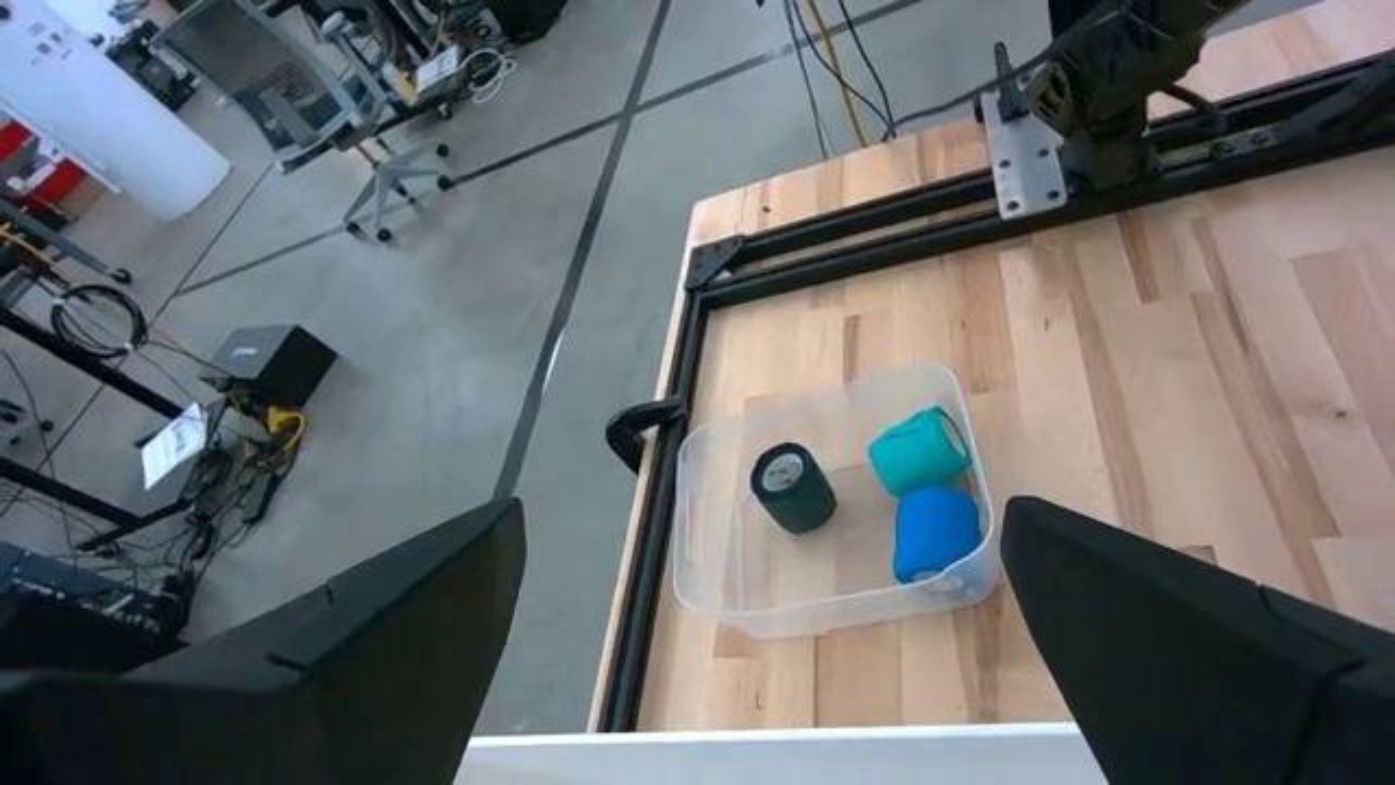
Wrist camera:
At its longest, the dark green roll at (792, 489) measures roughly 6.4 centimeters.
From the image, the width of the teal-green bandage roll at (918, 454) is estimated at 6.1 centimeters.
A grasp on the blue roll at (938, 511) requires a jaw opening of about 4.8 centimeters.
Seen from the camera, the teal-green bandage roll at (918, 454) lies at a depth of 45.3 centimeters.
The span of the dark green roll at (792, 489) from edge to edge is 4.4 centimeters.
